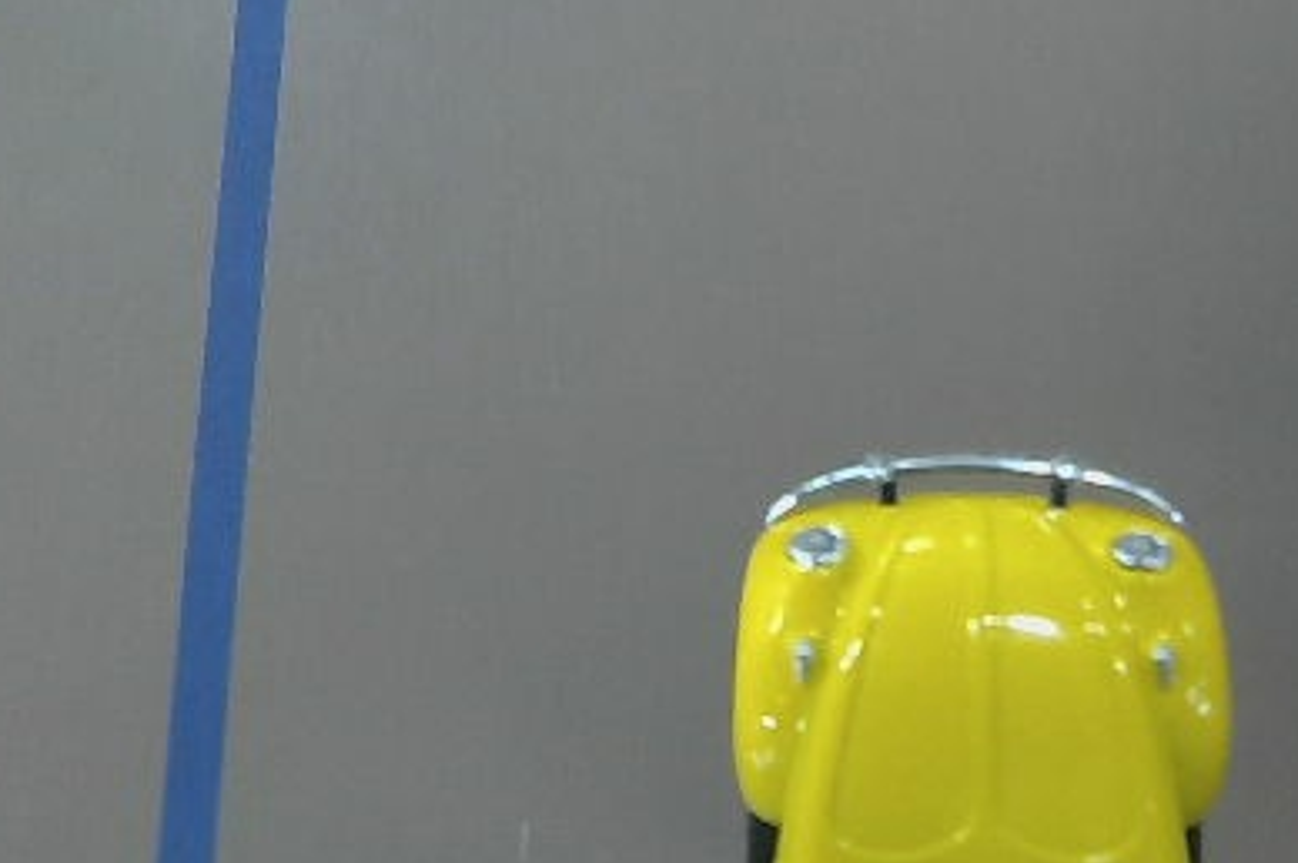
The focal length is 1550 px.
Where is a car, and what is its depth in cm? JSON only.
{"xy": [985, 717], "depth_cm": 13.0}
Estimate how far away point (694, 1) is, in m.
0.28
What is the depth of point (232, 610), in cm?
26.0
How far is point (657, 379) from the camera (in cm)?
26.1
